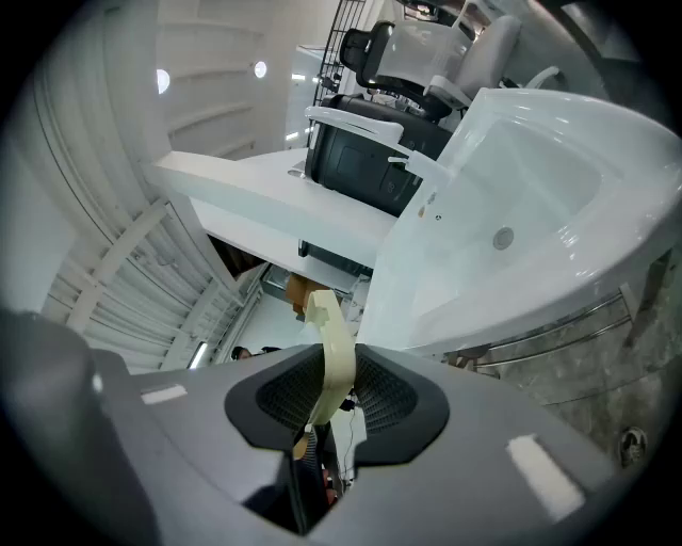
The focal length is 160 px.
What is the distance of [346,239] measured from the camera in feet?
2.471

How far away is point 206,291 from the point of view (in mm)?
2289

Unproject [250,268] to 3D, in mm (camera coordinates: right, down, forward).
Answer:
(-1849, -8, 3010)

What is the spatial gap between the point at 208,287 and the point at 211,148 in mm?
3925

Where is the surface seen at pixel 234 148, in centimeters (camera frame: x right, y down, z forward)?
(-334.9, -374.1, 378.5)

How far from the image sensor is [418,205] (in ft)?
1.545

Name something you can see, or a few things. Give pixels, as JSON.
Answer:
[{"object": "sink basin", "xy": [533, 180]}]

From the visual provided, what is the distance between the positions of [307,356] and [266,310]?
161.34 inches

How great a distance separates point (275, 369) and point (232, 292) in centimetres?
357.0

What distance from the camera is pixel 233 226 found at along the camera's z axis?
1.634 meters

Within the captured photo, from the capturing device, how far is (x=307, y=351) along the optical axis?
0.093 meters

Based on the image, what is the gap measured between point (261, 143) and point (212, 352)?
6333mm

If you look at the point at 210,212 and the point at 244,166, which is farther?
the point at 210,212

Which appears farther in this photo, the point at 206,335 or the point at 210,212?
the point at 206,335

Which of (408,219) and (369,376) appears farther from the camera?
(408,219)

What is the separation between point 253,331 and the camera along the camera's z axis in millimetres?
3405

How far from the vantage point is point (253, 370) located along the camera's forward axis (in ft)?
0.211

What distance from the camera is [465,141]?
265 mm
